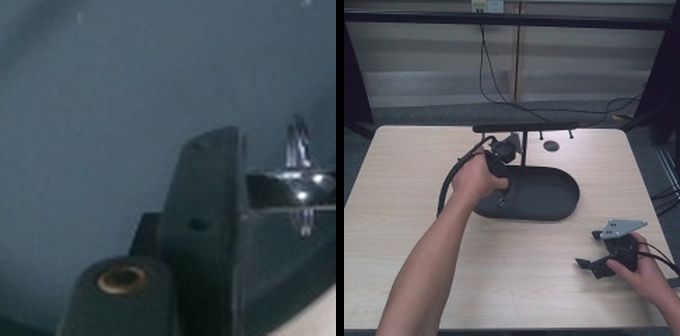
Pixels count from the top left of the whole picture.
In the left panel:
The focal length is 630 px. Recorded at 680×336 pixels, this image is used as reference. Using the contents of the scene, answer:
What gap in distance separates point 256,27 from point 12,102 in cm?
7.3

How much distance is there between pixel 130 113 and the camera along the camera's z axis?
7.14 inches

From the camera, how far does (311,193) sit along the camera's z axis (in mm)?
107

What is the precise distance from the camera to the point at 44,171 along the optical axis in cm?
18.6

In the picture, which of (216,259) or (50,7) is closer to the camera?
(216,259)

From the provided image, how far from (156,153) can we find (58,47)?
41mm

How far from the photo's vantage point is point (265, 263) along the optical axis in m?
0.18

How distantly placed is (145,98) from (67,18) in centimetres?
3.1

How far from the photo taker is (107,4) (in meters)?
0.18

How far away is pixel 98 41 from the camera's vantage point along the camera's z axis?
0.588ft

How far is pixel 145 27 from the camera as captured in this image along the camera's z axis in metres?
0.18

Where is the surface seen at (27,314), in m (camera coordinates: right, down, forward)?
(-0.040, 0.043, 0.192)

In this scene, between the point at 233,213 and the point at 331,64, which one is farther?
the point at 331,64

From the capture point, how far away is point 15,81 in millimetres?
183

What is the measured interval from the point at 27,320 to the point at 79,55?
0.08 metres

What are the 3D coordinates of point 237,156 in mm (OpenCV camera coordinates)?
(11, -2, 100)

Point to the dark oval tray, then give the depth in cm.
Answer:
(116, 12), 17.8 cm
